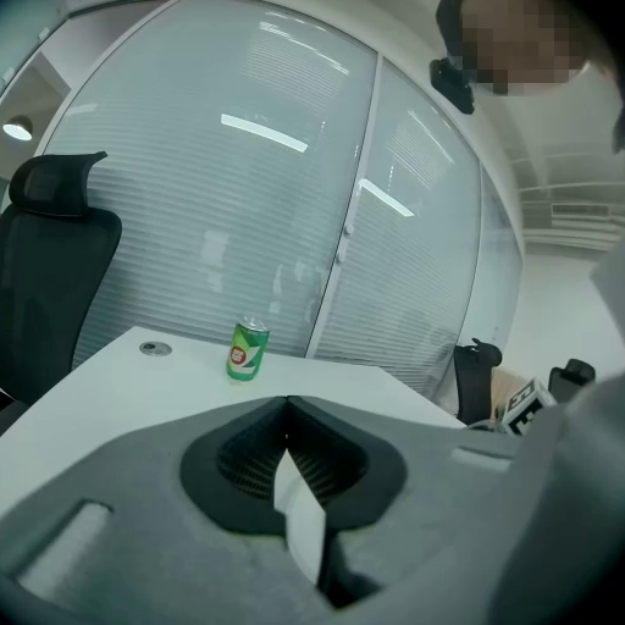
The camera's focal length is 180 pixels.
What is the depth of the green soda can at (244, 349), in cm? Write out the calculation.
True size ≈ 6.0 cm
Opposite edges: (231, 346), (263, 354)
Apparent size = √((263 - 231)² + (354 - 346)²) = 33 px
Distance from the camera = focal length · true size / apparent size = 180 · 6.0 / 33 = 32.7 cm
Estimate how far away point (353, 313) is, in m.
0.638
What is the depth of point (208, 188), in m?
0.421
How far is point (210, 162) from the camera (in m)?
0.404
